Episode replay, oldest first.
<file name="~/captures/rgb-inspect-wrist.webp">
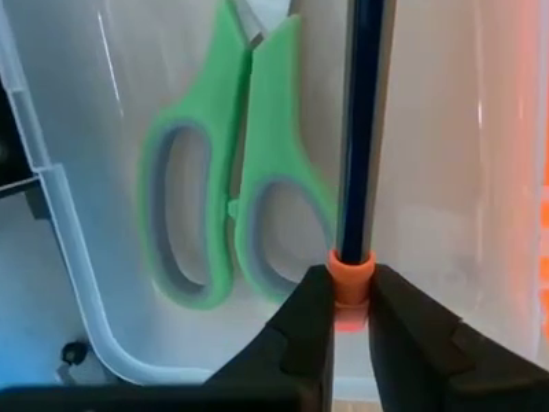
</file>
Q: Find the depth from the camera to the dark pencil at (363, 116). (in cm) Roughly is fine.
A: 8 cm.
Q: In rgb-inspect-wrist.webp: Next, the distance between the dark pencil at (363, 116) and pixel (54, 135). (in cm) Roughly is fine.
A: 10 cm.
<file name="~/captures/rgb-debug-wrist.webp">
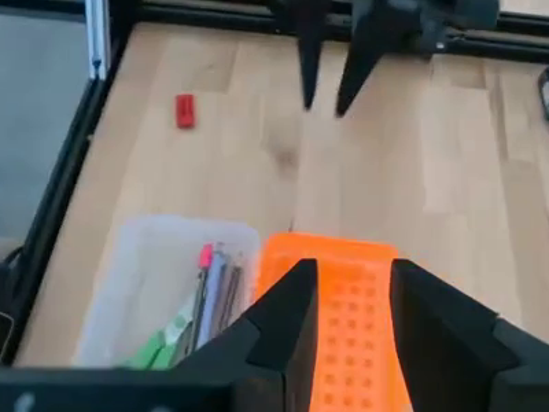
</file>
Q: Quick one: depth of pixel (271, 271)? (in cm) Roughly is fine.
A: 43 cm.
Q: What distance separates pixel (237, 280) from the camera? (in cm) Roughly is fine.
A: 44 cm.
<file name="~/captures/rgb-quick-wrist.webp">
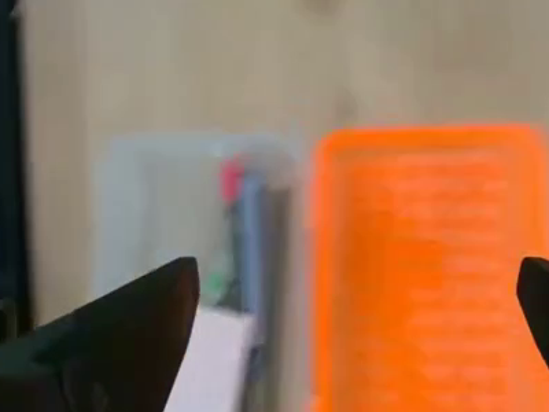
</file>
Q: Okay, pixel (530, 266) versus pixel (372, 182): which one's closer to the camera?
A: Pixel (530, 266).
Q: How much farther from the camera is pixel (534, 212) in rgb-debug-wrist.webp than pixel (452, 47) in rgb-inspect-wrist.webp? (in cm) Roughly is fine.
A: 36 cm.
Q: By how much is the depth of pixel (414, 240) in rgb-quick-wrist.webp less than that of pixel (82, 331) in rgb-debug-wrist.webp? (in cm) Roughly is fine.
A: 15 cm.
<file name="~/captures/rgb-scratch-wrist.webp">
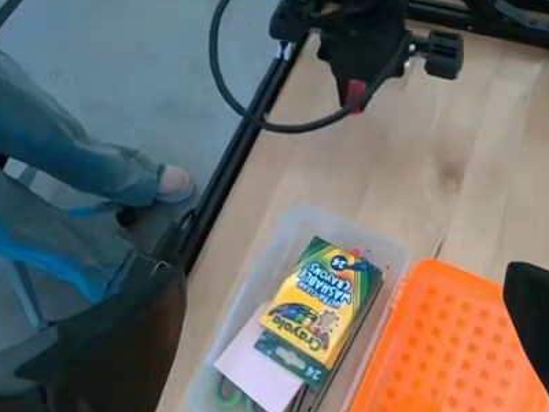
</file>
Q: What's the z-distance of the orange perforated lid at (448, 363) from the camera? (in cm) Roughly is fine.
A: 39 cm.
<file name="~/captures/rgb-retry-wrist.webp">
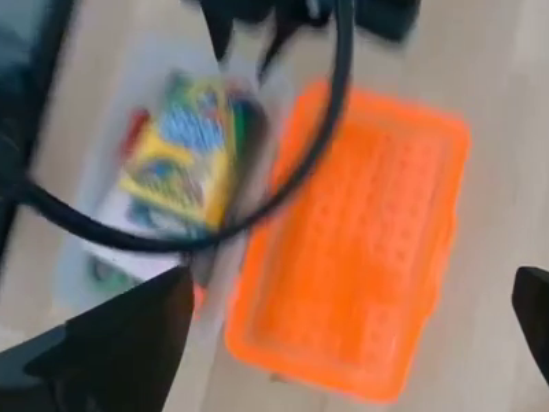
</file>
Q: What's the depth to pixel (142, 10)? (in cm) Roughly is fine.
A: 41 cm.
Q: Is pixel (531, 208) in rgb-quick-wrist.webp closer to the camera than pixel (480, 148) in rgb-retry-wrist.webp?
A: Yes.
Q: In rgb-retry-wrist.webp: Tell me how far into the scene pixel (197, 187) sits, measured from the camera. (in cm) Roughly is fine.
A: 33 cm.
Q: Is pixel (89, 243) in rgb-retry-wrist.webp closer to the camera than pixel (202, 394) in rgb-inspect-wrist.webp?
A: No.
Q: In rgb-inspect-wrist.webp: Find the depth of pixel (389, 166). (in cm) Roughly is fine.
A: 14 cm.
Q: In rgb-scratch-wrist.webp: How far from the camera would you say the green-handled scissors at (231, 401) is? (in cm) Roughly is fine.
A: 41 cm.
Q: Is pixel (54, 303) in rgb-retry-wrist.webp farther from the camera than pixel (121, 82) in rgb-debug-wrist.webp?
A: No.
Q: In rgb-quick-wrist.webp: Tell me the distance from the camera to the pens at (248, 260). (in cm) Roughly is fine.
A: 28 cm.
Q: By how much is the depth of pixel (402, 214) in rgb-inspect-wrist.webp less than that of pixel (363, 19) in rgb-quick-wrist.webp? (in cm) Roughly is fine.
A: 15 cm.
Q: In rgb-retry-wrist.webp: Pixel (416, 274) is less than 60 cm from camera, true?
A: Yes.
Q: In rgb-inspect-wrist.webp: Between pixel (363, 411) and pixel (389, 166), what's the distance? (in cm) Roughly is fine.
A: 10 cm.
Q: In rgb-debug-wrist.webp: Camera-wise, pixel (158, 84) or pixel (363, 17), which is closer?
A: Pixel (363, 17).
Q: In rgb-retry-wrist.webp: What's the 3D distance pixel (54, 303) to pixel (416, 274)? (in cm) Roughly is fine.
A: 30 cm.
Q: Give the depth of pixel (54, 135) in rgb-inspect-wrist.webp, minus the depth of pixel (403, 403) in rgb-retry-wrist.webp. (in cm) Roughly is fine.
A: -21 cm.
